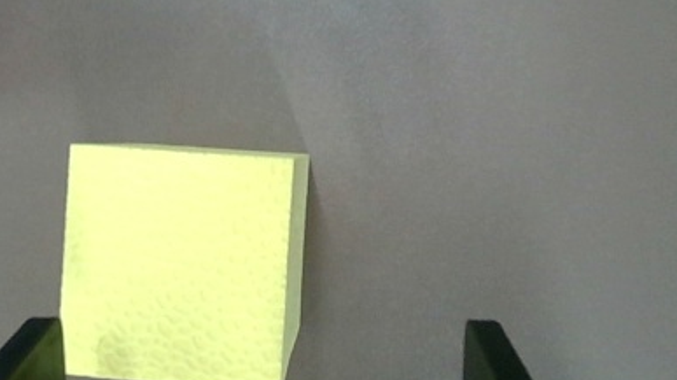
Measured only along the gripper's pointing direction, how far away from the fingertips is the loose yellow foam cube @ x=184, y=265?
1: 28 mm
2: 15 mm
2
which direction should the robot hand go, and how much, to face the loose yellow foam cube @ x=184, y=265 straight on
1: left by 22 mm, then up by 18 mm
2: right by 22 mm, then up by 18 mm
1
